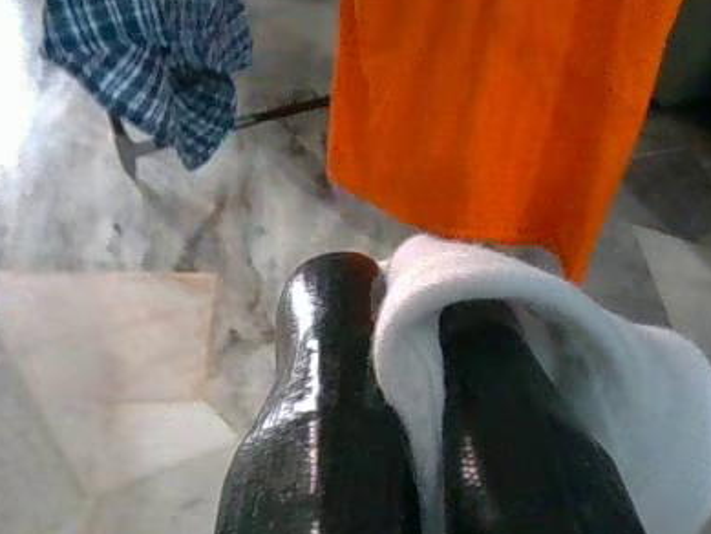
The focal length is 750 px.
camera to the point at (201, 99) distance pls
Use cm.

Its depth is about 65.8 centimeters.

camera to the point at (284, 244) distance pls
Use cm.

Its depth is about 105.2 centimeters.

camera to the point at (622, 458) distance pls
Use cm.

Its depth is about 7.9 centimeters.

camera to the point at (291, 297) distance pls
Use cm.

Its depth is about 8.2 centimeters.

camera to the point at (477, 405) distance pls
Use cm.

Its depth is about 6.3 centimeters.

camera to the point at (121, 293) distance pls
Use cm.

Its depth is about 98.2 centimeters.

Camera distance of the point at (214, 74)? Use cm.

Roughly 65.6 centimeters.

